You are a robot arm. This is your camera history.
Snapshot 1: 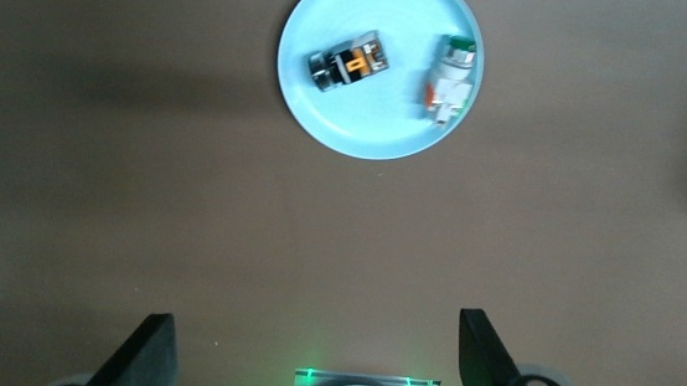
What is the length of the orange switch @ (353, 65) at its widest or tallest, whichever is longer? 6.7 centimeters
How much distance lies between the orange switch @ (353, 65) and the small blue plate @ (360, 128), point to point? 8.2 centimeters
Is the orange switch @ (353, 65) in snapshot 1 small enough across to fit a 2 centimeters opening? No
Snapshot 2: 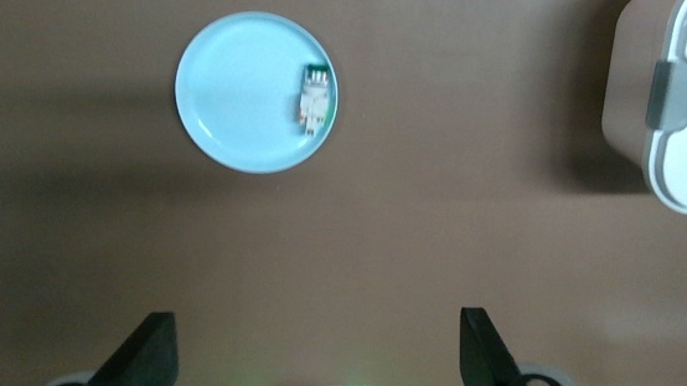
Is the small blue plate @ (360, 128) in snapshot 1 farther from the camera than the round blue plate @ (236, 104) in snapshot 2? No
